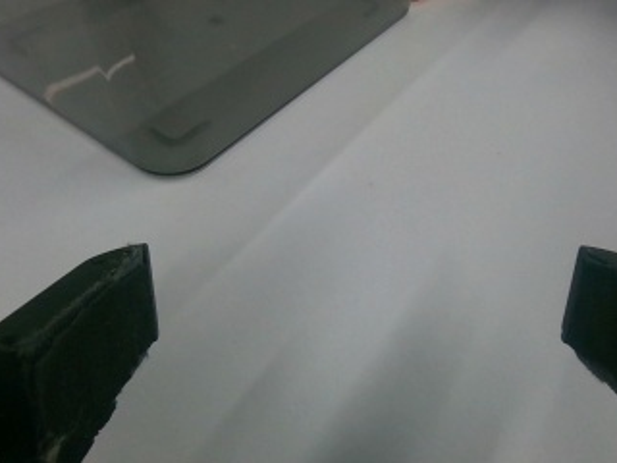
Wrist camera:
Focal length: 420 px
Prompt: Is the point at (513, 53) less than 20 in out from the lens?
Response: yes

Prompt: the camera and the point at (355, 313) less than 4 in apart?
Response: no

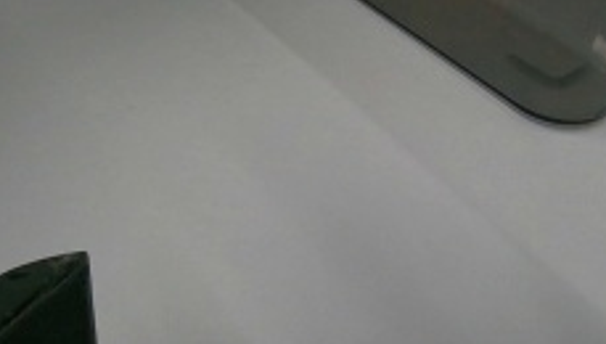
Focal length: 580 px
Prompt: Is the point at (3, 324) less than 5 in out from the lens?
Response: yes

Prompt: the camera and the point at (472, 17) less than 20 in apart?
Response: yes

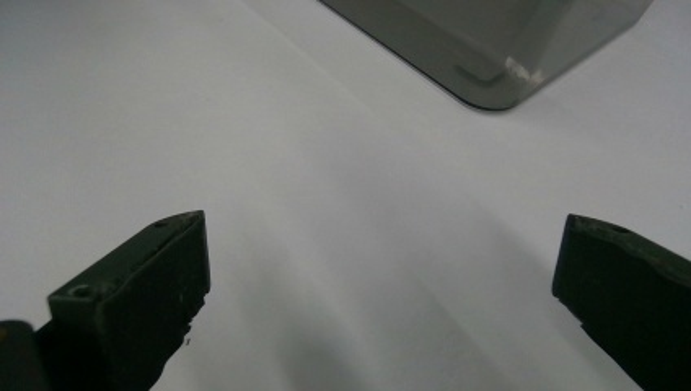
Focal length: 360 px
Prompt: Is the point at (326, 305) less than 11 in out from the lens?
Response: yes

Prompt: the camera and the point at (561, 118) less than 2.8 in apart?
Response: no

